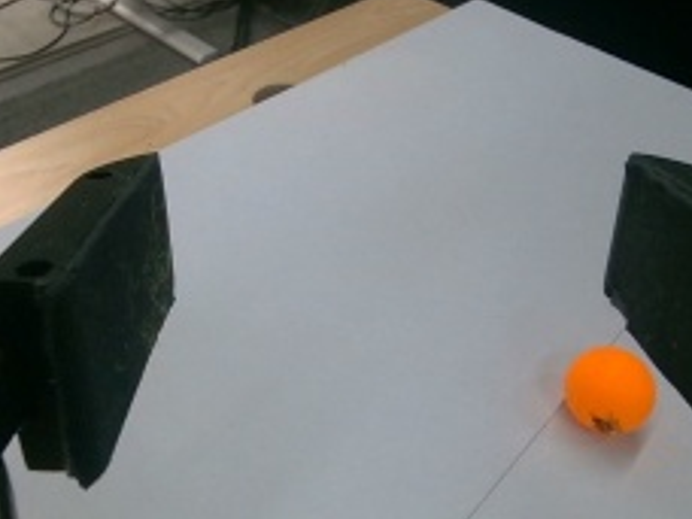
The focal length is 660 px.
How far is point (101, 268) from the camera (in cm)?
8.4
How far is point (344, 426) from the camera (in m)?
0.307
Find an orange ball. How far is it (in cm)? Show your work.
Position in the image: (611, 383)
Edge pixels: (566, 390), (654, 390)
Size in the image = 654 - 566 = 88 px
True size ≈ 3.8 cm
Depth = focal length · true size / size in the image = 660 · 3.8 / 88 = 28.5 cm
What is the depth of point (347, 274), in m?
0.375
